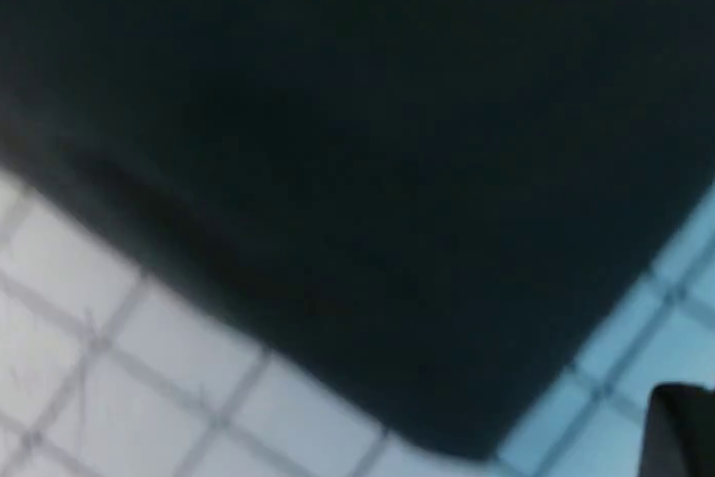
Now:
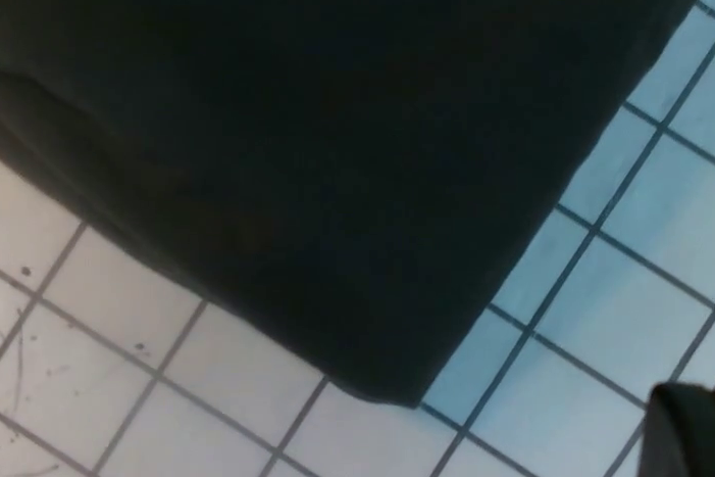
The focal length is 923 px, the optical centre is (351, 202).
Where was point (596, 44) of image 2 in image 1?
[693, 122]
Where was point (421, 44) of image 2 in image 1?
[510, 117]
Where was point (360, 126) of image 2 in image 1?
[443, 199]
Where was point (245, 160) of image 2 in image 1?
[322, 231]
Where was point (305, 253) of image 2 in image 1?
[381, 327]
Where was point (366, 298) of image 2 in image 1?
[442, 374]
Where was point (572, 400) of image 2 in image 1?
hidden
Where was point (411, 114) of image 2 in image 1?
[496, 189]
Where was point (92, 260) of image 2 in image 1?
[156, 309]
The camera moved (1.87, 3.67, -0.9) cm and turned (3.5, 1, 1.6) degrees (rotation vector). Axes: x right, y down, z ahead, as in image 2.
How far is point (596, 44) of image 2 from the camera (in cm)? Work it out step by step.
Same point in image 1: (693, 122)
Lens distortion: small
Corrected for the turn = (693, 122) rotated by (-3.5, -1, -1.6) degrees = (672, 170)
Shift in y = 170 - 44 = 126 px
Pixels from centre = 170 - 202 = -32 px
Depth = (focal length × move down - pixels from centre × move ahead) / shift = (923 × 3.67 - (-32) × (-0.9)) / 126 = (3387.41 - 28.8) / 126 = 3358.61 / 126 = 26.7 cm
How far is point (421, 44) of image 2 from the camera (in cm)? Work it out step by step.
Same point in image 1: (510, 117)
Lens distortion: small
Corrected for the turn = (510, 117) rotated by (-3.5, -1, -1.6) degrees = (491, 170)
Shift in y = 170 - 44 = 126 px
Pixels from centre = 170 - 202 = -32 px
Depth = (focal length × move down - pixels from centre × move ahead) / shift = (923 × 3.67 - (-32) × (-0.9)) / 126 = (3387.41 - 28.8) / 126 = 3358.61 / 126 = 26.7 cm
